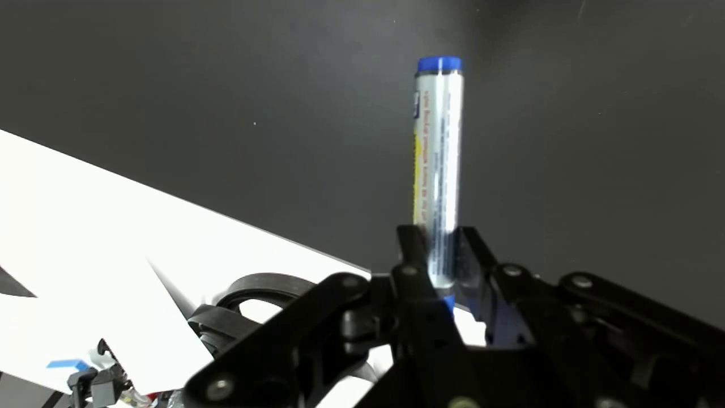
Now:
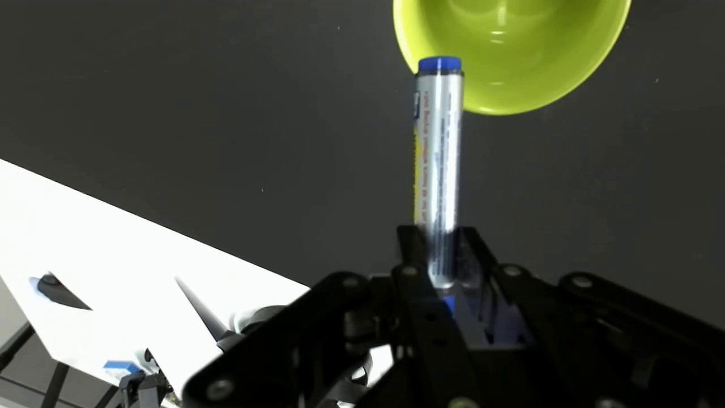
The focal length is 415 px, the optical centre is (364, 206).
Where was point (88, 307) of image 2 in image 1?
[32, 294]
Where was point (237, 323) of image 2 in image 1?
[209, 300]
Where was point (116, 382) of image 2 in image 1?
[63, 382]
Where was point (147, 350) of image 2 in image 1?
[102, 341]
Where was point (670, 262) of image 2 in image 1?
[687, 187]
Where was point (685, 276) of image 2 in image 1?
[699, 203]
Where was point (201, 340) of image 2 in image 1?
[167, 323]
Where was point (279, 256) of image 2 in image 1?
[268, 209]
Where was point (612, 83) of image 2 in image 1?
out of view
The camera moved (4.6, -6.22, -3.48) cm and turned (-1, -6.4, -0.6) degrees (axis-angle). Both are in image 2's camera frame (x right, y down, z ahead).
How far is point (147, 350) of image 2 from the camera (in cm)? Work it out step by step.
In image 1: (102, 341)
Lens distortion: small
Without the rotation = (102, 341) rotated by (1, 6.4, 0.6) degrees = (163, 323)
Disparity in y = 323 − 350 = -27 px
Pixels from centre = 323 − 206 = 117 px
Depth = (focal length × move down − pixels from centre × move ahead) / disparity = (415 × (-6.22) − 117 × (-3.48)) / (-27) = (-2581.3 − (-407.16)) / (-27) = -2174.14 / (-27) = 80.5 cm
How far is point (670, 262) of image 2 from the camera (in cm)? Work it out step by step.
In image 1: (687, 187)
Lens distortion: small
Without the rotation = (687, 187) rotated by (1, 6.4, 0.6) degrees = (770, 181)
Disparity in x = 770 − 670 = 100 px
Pixels from centre = 770 − 364 = 406 px
Depth = (focal length × move right − pixels from centre × move ahead) / disparity = (415 × 4.6 − 406 × (-3.48)) / 100 = (1909 − (-1412.88)) / 100 = 3321.88 / 100 = 33.2 cm
